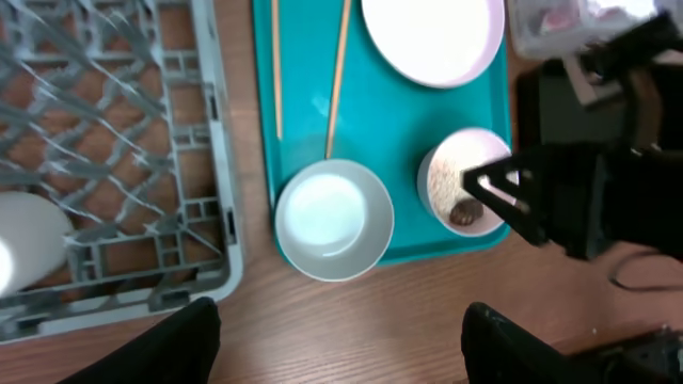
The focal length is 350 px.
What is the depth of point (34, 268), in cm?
25.0
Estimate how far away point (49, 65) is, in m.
0.307
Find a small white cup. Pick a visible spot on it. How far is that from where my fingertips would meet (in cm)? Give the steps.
Where the fingertips would meet: pixel (339, 315), depth ~ 9.5 cm
Small white cup: pixel (26, 240), depth ~ 24.1 cm
Forward = object depth - fingertip depth = 24.1 - 9.5 = 14.6 cm
Right of the fingertips ~ -22.1 cm
Down from the fingertips ~ 0.0 cm
Distance = sqrt(forward**2 + right**2 + down**2) = sqrt(14.6**2 + (-22.1)**2 + 0.0**2) = 26.5 cm
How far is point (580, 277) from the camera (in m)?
0.491
